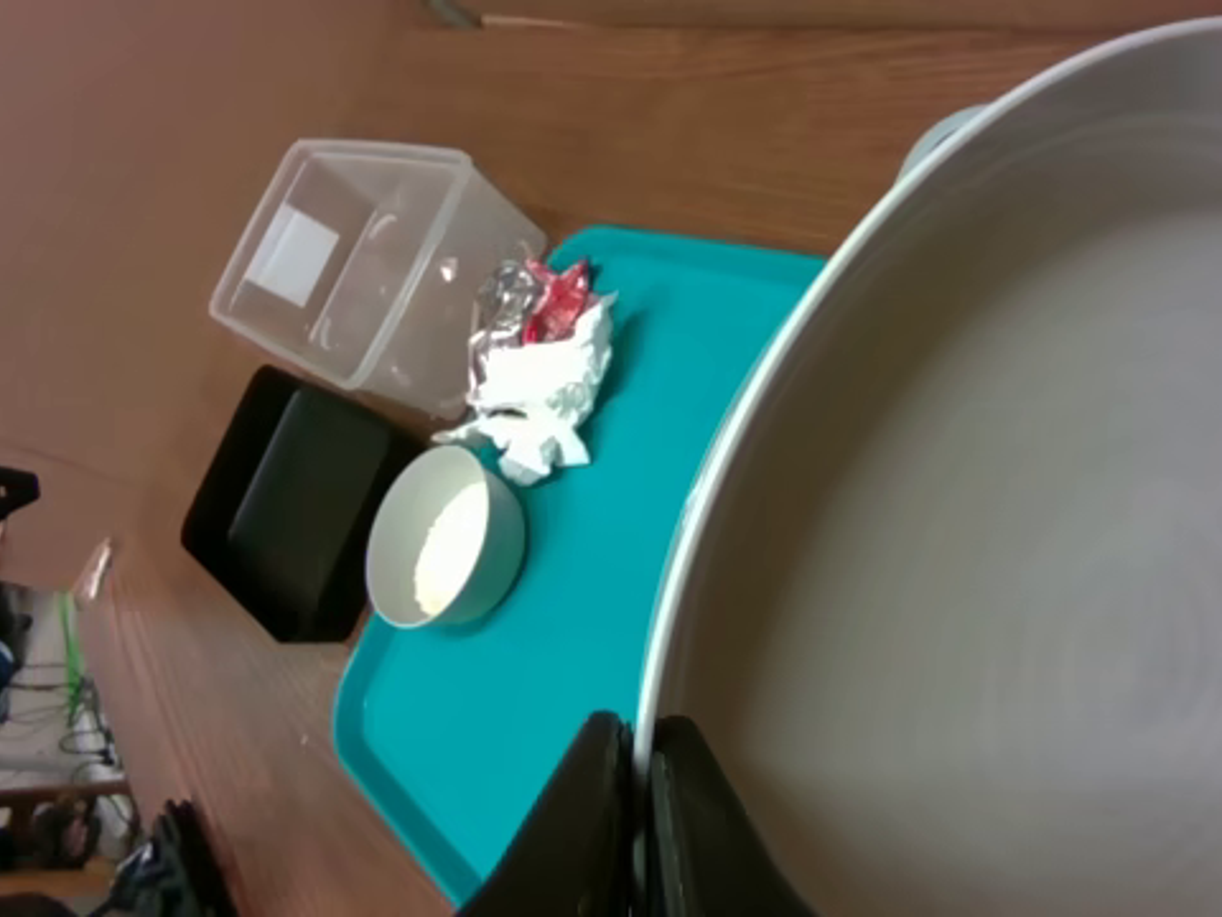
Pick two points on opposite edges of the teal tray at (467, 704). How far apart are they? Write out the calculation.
True span ≈ 41.6 cm
Edges: (409, 849), (715, 242)
Span in the image = sqrt((715 - 409)^2 + (849 - 242)^2) = 680 px
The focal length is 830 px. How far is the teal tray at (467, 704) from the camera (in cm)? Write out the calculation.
Depth = focal length * true span / span in the image = 830 * 41.6 / 680 = 50.8 cm
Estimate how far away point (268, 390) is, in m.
0.795
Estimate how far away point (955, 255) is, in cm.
11.7
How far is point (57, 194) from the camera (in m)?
0.828
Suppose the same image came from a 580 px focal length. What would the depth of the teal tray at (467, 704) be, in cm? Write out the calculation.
Depth = focal length * true span / span in the image = 580 * 41.6 / 680 = 35.5 cm
